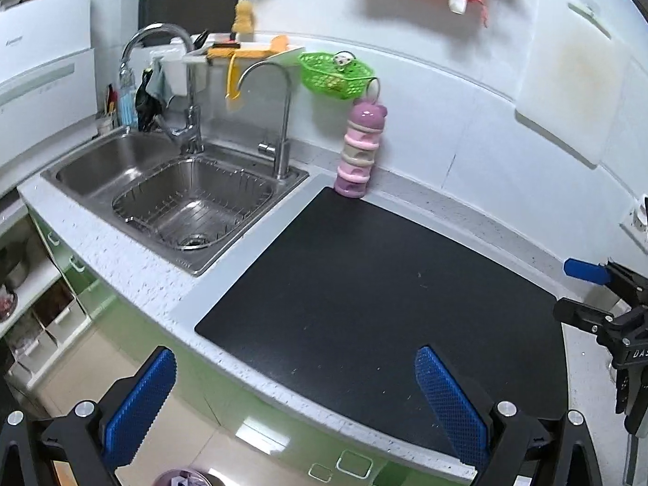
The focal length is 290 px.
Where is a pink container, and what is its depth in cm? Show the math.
Position in the image: (349, 189)
Edge pixels: (334, 183), (365, 192)
Size in the image = √((365 - 334)² + (192 - 183)²) = 32 px
Actual size ≈ 7.3 cm
Depth = focal length · actual size / size in the image = 290 · 7.3 / 32 = 66.2 cm
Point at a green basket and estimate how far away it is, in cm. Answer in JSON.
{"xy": [320, 75], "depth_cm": 46.7}
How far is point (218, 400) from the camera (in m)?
0.573
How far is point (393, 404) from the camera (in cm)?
31.9
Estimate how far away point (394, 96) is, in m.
0.516
